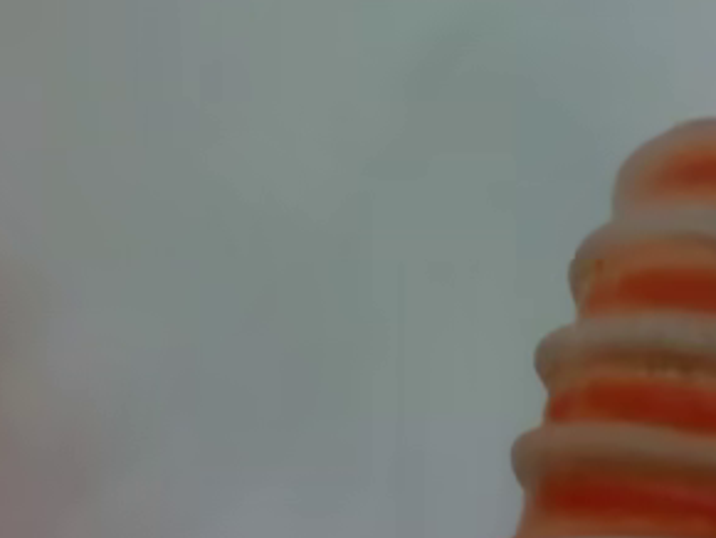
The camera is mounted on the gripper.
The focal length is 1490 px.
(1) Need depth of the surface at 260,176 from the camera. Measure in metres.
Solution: ~0.320 metres.
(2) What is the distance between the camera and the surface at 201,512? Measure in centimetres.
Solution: ~28.6 centimetres.
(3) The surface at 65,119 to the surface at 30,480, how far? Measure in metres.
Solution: ~0.080 metres.
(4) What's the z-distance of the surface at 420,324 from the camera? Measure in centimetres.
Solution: ~30.8 centimetres.
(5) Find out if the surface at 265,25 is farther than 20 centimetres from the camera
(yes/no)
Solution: Yes.
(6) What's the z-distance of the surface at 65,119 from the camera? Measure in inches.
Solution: ~12.6 inches.
